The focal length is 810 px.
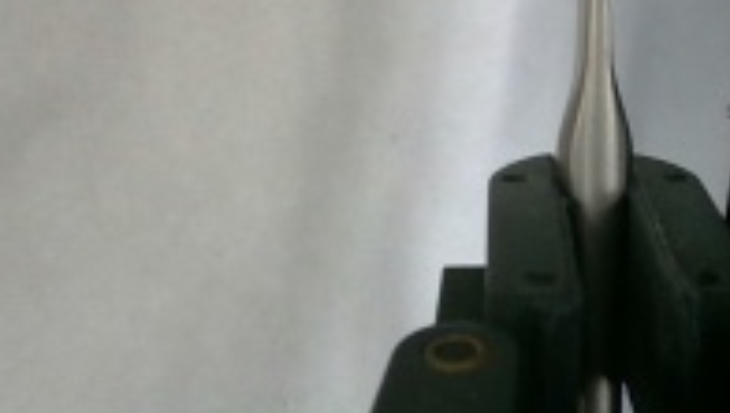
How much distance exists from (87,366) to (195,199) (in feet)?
0.118

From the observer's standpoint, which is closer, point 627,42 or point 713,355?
point 713,355

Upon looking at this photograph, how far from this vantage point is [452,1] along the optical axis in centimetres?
15.8

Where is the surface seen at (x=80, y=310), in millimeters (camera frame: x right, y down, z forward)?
(-51, 19, 162)

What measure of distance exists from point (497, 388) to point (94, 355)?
11.5 cm

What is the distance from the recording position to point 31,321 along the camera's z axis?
0.162 meters

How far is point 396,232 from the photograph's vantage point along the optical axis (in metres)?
0.158

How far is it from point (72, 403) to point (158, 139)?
0.051 m

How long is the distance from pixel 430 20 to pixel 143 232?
6.7cm

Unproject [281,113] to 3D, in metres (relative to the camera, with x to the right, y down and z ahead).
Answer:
(-0.015, -0.018, 0.160)

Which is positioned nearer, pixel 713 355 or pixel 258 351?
pixel 713 355

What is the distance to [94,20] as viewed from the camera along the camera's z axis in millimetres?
163

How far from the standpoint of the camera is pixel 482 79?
0.157 m

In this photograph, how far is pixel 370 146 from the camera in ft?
0.521

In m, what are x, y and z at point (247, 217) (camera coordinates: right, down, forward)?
(-0.021, 0.002, 0.160)

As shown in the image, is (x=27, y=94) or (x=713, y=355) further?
(x=27, y=94)

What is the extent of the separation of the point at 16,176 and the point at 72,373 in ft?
0.124

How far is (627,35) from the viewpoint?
0.155 meters

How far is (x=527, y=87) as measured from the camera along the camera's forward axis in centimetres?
15.7

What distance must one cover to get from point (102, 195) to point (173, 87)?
2.4 cm

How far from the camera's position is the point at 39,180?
0.534ft
